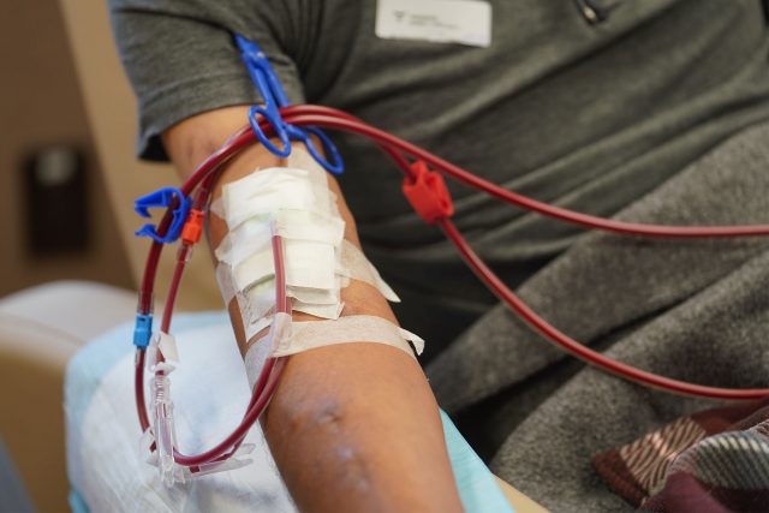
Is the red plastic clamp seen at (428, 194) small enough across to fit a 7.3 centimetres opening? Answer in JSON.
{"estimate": true}
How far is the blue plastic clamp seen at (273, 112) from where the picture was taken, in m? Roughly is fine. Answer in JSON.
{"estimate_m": 1.01}
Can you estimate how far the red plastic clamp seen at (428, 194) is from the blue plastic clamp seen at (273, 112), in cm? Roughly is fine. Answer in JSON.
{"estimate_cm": 16}
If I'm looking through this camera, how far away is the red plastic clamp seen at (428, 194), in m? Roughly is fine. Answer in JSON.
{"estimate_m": 1.10}
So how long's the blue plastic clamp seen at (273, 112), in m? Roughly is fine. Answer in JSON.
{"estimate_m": 0.13}
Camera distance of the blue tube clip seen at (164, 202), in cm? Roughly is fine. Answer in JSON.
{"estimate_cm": 99}
